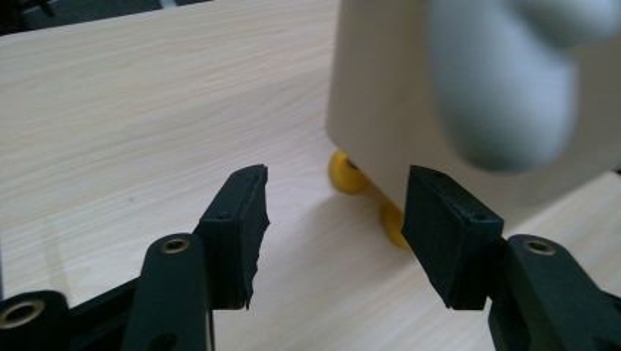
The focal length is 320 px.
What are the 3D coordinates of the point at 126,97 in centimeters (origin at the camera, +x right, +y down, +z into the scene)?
(-19.6, -8.4, 33.7)

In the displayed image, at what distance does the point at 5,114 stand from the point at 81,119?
6.9cm

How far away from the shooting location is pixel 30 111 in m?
0.311

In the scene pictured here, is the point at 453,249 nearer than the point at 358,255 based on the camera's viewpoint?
Yes

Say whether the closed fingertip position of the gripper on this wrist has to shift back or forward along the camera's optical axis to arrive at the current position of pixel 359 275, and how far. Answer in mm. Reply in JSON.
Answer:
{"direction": "forward", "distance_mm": 134}

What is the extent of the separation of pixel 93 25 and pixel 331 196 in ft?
1.276

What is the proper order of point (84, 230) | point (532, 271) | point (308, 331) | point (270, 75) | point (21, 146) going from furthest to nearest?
point (270, 75)
point (21, 146)
point (84, 230)
point (308, 331)
point (532, 271)

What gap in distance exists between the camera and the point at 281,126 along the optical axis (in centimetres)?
33.5

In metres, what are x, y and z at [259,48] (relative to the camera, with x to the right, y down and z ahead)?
(-0.066, -0.166, 0.416)

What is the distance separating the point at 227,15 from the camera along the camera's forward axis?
457mm

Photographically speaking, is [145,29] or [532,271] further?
[145,29]

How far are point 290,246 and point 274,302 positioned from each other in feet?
0.147

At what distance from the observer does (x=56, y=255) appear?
23.2cm

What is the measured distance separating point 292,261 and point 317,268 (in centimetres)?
2.0

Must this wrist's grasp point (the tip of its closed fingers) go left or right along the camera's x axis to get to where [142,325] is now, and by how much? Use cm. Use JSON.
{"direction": "left", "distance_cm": 3.6}

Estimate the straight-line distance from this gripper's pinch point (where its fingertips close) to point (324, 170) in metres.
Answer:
0.192

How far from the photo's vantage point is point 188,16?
17.47 inches

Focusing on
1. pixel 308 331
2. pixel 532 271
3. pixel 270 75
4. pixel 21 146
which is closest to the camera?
pixel 532 271

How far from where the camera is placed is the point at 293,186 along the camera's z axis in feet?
0.954

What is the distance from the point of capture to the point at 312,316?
226 millimetres

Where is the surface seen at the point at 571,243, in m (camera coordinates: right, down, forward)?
(0.237, 0.062, 0.286)

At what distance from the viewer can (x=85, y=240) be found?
24.1cm

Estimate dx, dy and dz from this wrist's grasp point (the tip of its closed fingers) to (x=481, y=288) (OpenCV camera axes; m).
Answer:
(0.032, 0.020, -0.037)

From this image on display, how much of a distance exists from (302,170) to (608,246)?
0.945ft

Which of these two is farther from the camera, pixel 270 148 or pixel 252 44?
pixel 252 44

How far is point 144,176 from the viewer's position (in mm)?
281

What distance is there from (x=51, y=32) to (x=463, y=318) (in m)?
0.542
